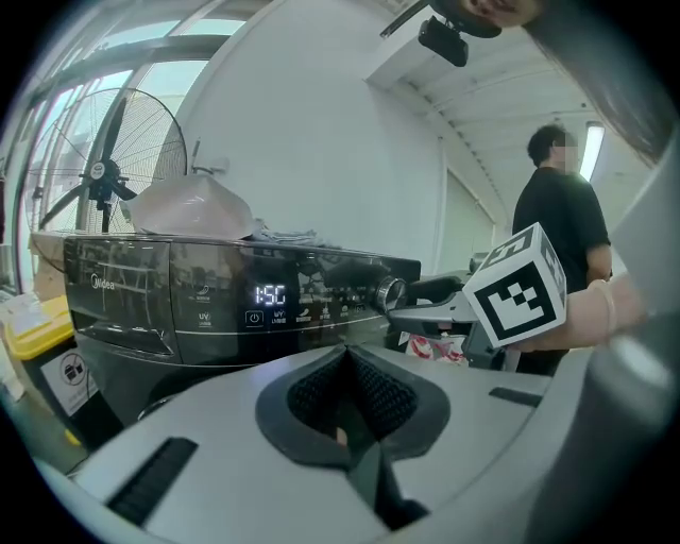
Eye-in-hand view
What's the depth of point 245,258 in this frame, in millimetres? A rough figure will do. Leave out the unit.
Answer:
142
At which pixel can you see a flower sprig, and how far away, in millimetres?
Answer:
Can't see any flower sprig
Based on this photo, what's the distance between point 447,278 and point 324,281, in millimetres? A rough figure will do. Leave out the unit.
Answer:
170
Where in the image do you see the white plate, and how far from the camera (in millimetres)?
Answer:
Not in this picture
